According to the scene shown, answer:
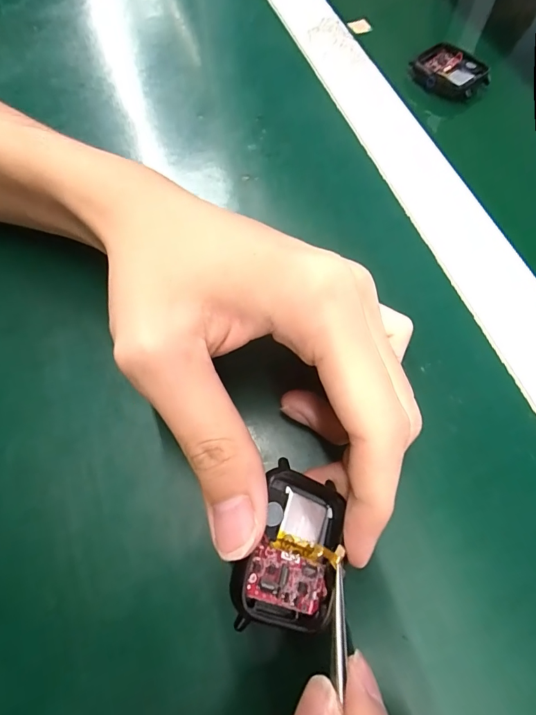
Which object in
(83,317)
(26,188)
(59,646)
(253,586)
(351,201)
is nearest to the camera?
(253,586)

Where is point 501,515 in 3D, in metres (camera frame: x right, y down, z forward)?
(0.091, 0.062, 0.158)

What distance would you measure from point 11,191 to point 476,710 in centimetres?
26.1

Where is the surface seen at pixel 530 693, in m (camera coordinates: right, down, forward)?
(0.087, 0.111, 0.134)

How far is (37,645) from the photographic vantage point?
5.60 inches

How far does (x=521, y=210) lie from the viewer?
54.91 inches

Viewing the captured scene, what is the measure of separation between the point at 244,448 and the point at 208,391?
2.0cm

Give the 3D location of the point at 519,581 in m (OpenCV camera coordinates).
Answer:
(0.093, 0.083, 0.149)

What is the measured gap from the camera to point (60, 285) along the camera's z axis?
205 millimetres

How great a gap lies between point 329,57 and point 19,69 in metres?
0.217

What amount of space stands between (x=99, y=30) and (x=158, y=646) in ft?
1.281

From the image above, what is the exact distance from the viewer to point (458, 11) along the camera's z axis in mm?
660

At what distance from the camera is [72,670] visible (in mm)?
140

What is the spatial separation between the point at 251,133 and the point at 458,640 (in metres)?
0.271

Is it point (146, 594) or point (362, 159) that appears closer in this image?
point (146, 594)

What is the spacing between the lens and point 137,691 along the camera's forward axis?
13.7 cm

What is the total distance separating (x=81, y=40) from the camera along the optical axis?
11.28 inches

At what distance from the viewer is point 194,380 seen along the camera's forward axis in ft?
0.399

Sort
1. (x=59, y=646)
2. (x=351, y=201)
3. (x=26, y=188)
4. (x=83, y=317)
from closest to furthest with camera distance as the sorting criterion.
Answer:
(x=59, y=646) → (x=26, y=188) → (x=83, y=317) → (x=351, y=201)

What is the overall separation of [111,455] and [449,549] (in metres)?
0.138

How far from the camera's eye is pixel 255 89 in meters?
0.265

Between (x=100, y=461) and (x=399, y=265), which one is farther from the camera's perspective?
(x=399, y=265)

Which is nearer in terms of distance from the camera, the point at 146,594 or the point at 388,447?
the point at 388,447
